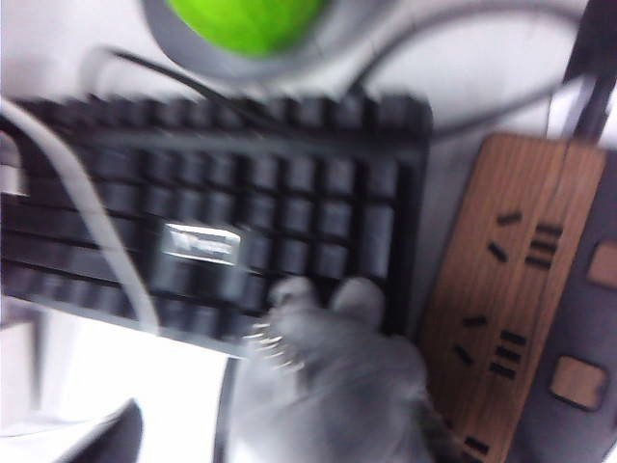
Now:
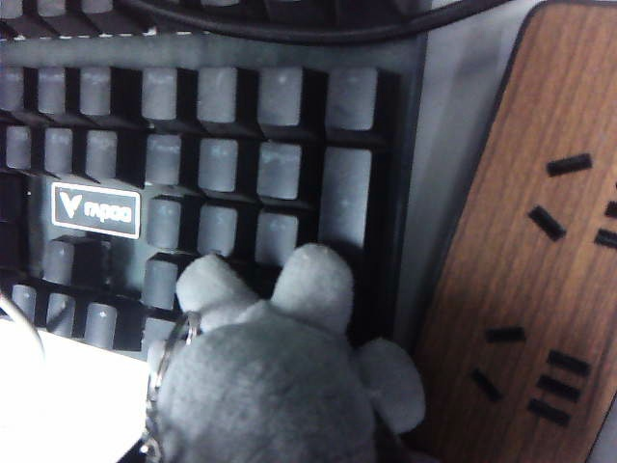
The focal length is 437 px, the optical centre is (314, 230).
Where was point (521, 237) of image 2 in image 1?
[482, 261]
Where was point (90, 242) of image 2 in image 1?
[201, 265]
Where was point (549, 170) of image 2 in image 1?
[498, 221]
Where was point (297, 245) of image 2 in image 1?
[346, 267]
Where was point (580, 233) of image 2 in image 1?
[516, 258]
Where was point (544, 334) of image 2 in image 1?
[498, 320]
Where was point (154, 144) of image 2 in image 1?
[256, 201]
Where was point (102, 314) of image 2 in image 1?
[208, 313]
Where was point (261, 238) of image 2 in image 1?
[323, 261]
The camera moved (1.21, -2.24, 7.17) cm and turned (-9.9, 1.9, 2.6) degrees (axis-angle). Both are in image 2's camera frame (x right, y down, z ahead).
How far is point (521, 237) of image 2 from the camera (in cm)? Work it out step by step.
Match in image 1: (482, 261)
Lens distortion: small
Without the rotation = (482, 261) rotated by (9.9, -1.9, -2.6) degrees = (466, 178)
Disparity in y = 178 - 237 = -59 px
Pixels from centre = 178 - 230 = -52 px
Depth = (focal length · move down - pixels from centre · move ahead) / disparity = (437 · (-2.24) - (-52) · 7.17) / (-59) = (-978.88 - (-372.84)) / (-59) = -606.04 / (-59) = 10.3 cm
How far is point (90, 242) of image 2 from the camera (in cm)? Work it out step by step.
Match in image 1: (201, 265)
Lens distortion: small
Without the rotation = (201, 265) rotated by (9.9, -1.9, -2.6) degrees = (185, 195)
Disparity in x = 185 - 90 = 95 px
Pixels from centre = 185 - 314 = -129 px
Depth = (focal length · move right - pixels from centre · move ahead) / disparity = (437 · 1.21 - (-129) · 7.17) / 95 = (528.77 - (-924.93)) / 95 = 1453.7 / 95 = 15.3 cm
